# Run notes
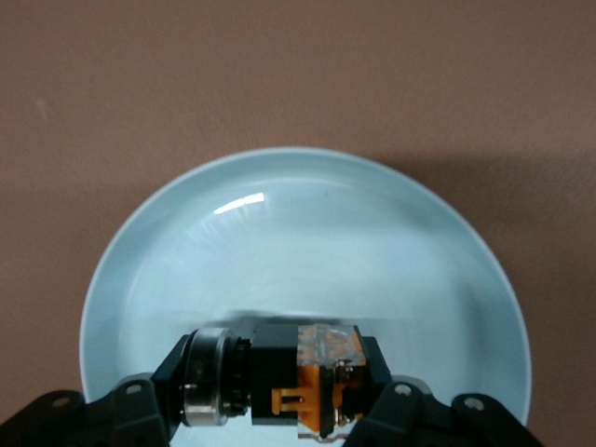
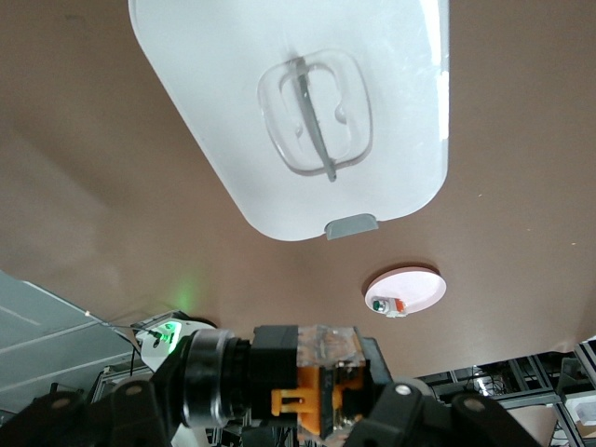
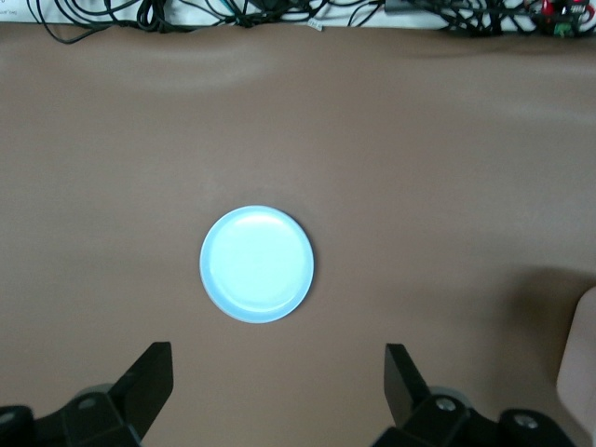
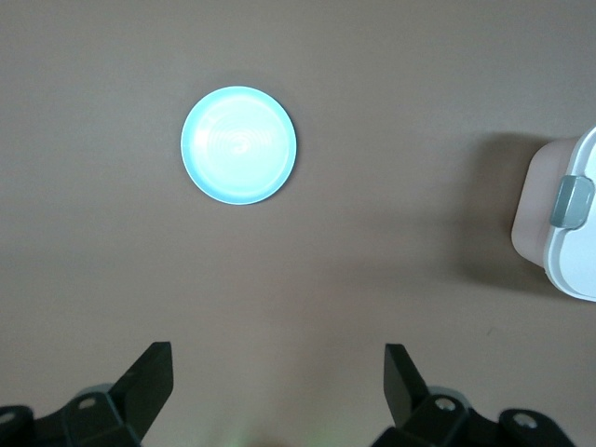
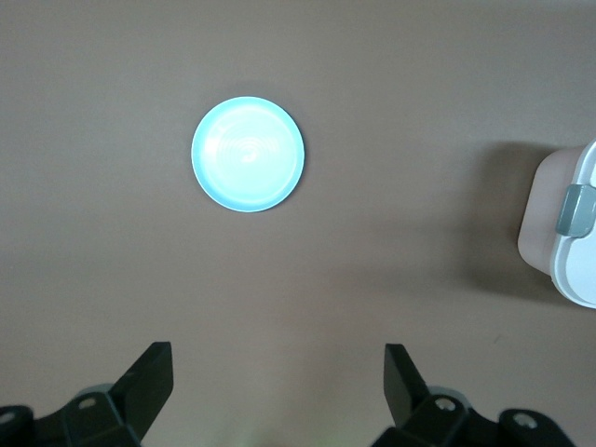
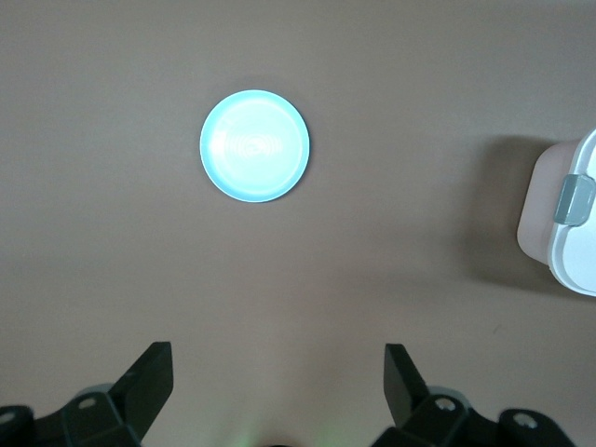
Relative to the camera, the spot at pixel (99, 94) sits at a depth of 24.5 inches.
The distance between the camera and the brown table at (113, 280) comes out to 26.3 inches.
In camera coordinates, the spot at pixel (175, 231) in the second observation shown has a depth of 25.9 inches.
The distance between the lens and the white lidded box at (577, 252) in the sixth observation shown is 18.4 inches.
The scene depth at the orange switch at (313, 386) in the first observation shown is 4.6 inches.
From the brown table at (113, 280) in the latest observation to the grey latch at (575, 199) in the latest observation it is 29.3 inches.
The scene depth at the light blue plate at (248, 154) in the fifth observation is 23.5 inches.
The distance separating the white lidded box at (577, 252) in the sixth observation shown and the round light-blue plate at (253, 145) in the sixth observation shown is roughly 19.6 inches.
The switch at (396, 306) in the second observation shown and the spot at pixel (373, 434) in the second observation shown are 31.7 inches apart.
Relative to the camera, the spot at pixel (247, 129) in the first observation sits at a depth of 6.2 inches.
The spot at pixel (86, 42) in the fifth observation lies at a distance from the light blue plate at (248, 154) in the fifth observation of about 12.7 inches.
